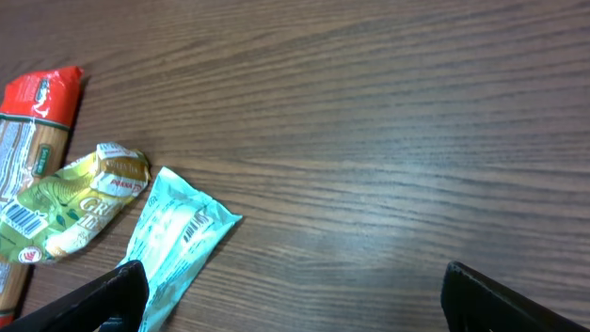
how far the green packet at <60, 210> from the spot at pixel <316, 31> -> 26.3 centimeters
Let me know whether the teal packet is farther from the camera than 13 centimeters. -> yes
